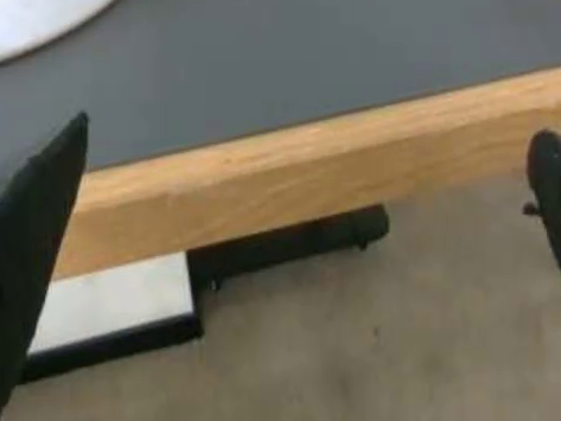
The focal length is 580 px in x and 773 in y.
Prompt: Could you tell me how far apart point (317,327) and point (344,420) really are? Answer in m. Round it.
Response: 0.17 metres

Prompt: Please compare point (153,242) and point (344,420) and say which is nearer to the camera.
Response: point (153,242)

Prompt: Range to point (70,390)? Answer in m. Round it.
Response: 1.11 metres

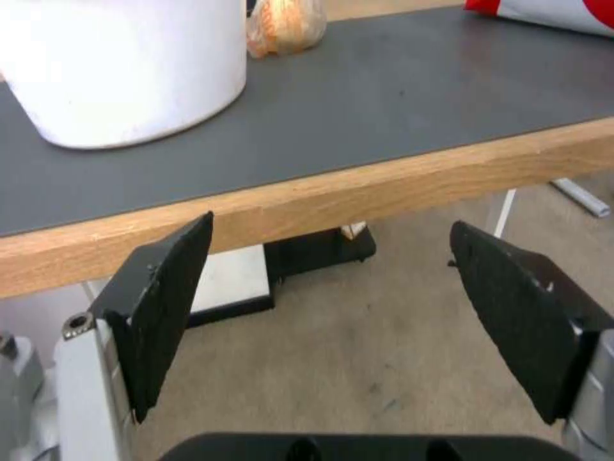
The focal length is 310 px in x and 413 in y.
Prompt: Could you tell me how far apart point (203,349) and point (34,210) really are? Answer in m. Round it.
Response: 0.93 metres

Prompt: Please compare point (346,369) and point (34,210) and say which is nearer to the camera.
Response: point (34,210)

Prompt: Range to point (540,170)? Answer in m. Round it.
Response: 0.22 metres

